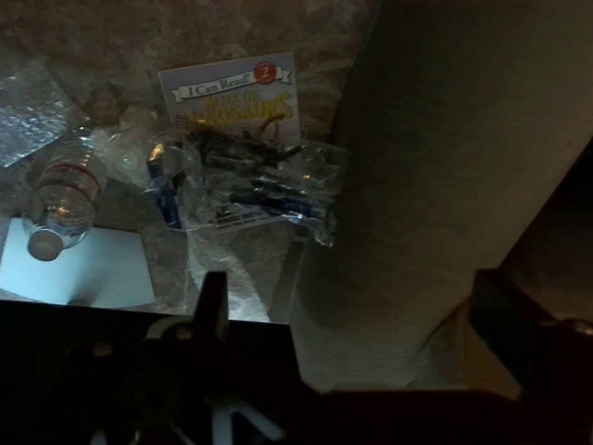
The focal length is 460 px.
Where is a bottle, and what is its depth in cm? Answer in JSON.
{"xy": [72, 182], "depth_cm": 45.2}
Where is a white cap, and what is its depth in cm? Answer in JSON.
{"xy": [44, 246], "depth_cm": 40.9}
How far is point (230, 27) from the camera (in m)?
0.498
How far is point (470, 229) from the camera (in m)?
0.499
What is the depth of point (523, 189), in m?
0.481
